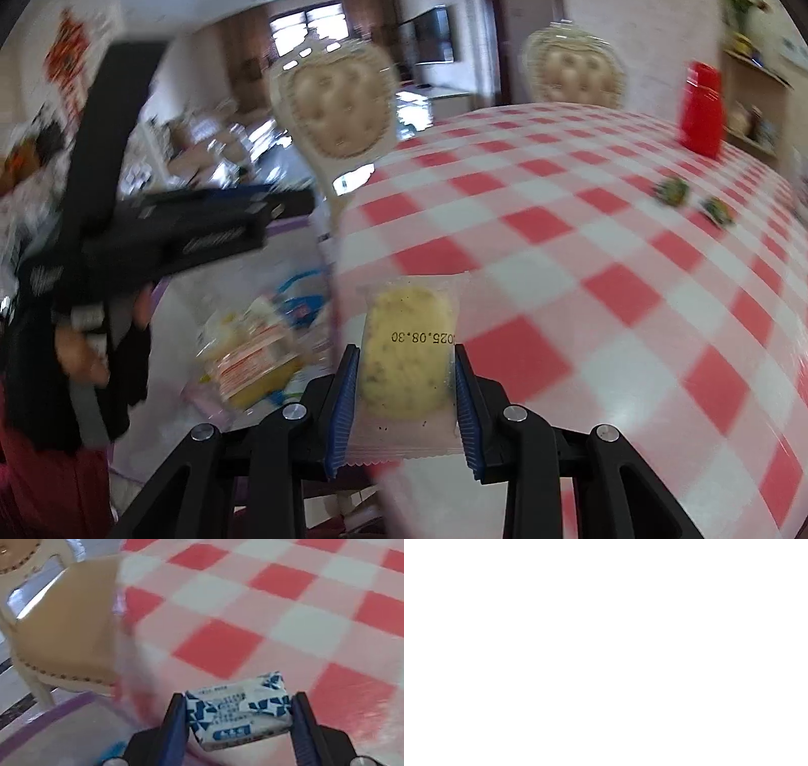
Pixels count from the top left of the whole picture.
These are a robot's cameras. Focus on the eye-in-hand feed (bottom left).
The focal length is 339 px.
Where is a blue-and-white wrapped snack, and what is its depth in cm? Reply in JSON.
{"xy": [239, 717], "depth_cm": 11.5}
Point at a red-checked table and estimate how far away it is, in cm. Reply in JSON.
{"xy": [379, 588], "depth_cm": 33.2}
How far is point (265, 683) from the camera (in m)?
0.122
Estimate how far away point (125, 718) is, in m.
0.245
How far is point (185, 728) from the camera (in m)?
0.117
